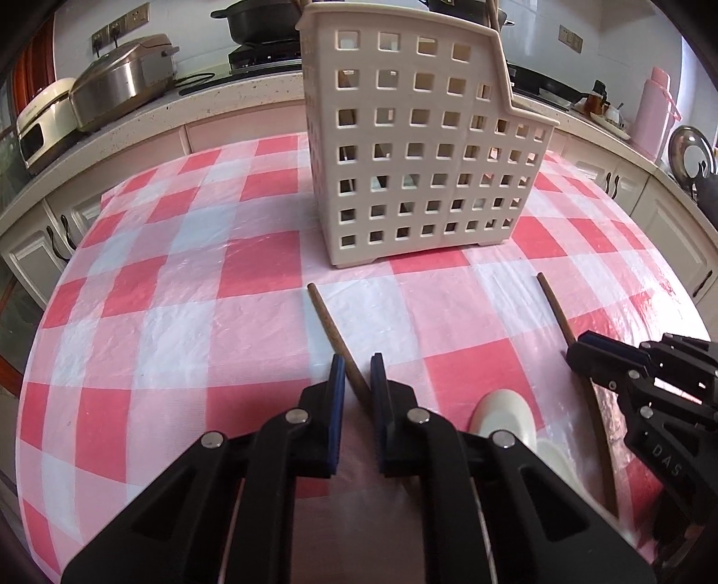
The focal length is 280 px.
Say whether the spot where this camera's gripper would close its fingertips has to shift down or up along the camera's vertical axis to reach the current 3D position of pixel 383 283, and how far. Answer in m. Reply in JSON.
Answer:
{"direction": "up", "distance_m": 0.042}

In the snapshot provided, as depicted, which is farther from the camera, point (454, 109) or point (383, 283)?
point (383, 283)

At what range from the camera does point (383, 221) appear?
15.2cm

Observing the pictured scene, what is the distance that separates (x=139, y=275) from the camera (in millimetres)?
172

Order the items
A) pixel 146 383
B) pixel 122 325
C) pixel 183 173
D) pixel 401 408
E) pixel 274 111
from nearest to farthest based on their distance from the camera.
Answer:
pixel 401 408 < pixel 146 383 < pixel 122 325 < pixel 183 173 < pixel 274 111

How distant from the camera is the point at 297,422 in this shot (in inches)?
2.91

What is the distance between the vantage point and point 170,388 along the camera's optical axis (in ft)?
0.392

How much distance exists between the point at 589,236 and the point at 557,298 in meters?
0.138

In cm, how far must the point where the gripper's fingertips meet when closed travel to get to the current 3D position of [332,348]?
1.8

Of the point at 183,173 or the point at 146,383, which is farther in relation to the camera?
the point at 183,173

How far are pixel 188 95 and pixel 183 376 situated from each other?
399 millimetres

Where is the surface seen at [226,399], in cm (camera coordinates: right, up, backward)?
(-6.5, -5.1, -12.0)

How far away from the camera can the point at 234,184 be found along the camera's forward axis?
252mm

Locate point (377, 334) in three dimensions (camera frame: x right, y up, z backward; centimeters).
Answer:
(1.0, -2.1, -14.5)

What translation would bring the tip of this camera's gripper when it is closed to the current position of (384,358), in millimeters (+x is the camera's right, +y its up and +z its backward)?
(14, 3, -7)

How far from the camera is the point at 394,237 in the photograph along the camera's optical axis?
6.43 inches

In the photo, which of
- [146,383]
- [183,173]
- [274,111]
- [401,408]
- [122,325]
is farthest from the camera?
[274,111]

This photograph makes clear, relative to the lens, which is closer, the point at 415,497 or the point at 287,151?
the point at 415,497

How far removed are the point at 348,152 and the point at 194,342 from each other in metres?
0.131

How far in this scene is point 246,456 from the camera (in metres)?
0.066

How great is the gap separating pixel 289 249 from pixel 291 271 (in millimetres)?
22

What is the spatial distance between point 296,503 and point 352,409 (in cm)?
5.1

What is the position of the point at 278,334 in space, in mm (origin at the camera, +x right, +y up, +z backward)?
(-43, -21, -144)

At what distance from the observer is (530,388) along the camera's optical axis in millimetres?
124

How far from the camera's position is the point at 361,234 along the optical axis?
156 mm

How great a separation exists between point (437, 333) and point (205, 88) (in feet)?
1.519

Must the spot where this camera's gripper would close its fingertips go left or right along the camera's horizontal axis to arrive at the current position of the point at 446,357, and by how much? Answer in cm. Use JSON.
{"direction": "right", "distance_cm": 4.6}
